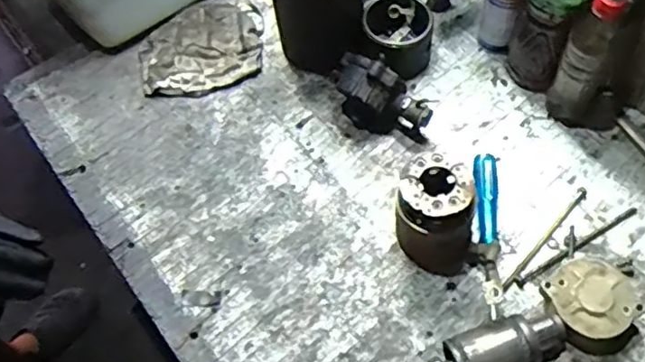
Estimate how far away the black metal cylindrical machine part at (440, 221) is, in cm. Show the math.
Edge pixels: (440, 153), (428, 272)
True size across the line of sight: about 12.2 cm
Size in the image = sqrt((440 - 428)^2 + (272 - 153)^2) = 120 px
Focal length: about 630 px
Distance = focal length * true size / size in the image = 630 * 12.2 / 120 = 64.0 cm
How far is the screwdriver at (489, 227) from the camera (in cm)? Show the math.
Edge pixels: (483, 154), (491, 319)
True size across the line of sight: about 17.7 cm
Size in the image = sqrt((491 - 483)^2 + (319 - 154)^2) = 165 px
Distance = focal length * true size / size in the image = 630 * 17.7 / 165 = 67.6 cm
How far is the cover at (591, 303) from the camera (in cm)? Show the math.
Edge pixels: (561, 263), (626, 330)
True size across the line of sight: about 9.1 cm
Size in the image = sqrt((626 - 561)^2 + (330 - 263)^2) = 93 px
Distance = focal length * true size / size in the image = 630 * 9.1 / 93 = 61.6 cm
